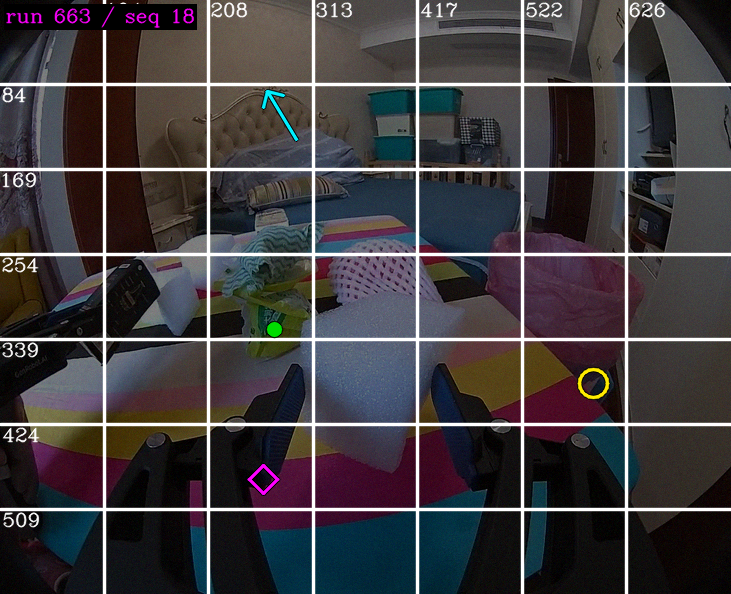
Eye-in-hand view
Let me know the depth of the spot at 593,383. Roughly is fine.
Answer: 26 cm
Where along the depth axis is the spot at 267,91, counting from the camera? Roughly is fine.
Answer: 188 cm
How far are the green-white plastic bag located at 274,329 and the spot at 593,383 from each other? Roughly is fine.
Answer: 36 cm
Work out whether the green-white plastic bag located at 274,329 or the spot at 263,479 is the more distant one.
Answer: The green-white plastic bag located at 274,329
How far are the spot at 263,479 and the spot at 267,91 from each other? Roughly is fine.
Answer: 281 cm
